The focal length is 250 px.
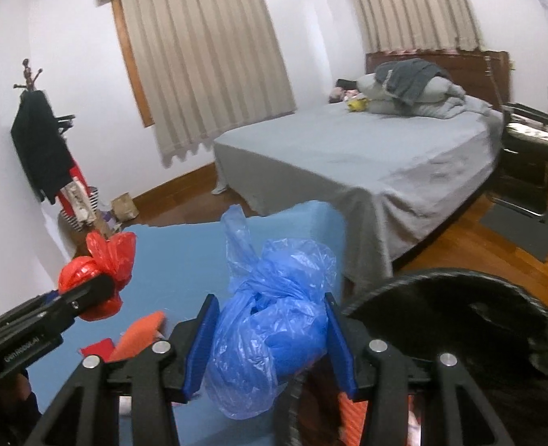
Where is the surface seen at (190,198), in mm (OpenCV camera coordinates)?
(-800, -239, 2282)

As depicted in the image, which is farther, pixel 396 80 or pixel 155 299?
pixel 396 80

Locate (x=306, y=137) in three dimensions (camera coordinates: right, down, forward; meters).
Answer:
(0.175, -0.460, 1.277)

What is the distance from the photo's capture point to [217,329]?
103 mm

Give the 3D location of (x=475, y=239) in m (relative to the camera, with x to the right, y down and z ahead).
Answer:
(1.007, 0.066, 0.934)

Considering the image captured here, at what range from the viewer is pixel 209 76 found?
2141 mm

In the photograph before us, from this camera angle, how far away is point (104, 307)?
13.7cm

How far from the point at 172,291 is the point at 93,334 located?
7.13 inches

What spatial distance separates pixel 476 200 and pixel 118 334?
70.27 inches

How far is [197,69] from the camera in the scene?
205.3cm

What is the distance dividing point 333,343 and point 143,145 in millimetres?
2593

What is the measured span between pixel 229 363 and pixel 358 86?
81.73 inches

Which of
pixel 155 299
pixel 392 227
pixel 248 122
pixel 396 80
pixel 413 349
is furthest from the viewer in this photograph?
pixel 248 122

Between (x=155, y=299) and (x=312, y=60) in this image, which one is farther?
(x=312, y=60)

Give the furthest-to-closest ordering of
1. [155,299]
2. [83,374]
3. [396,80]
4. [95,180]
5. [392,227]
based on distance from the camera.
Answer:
[95,180] > [396,80] > [392,227] > [155,299] > [83,374]

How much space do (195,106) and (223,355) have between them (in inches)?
100.47

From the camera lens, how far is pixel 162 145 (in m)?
2.201

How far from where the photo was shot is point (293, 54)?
8.182 ft

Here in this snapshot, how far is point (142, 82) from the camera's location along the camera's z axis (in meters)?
1.854

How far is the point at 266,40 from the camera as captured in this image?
7.271 feet

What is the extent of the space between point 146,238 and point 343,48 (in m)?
3.368

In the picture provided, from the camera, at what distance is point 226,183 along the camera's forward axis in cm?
217.8

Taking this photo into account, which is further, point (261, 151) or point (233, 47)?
point (233, 47)
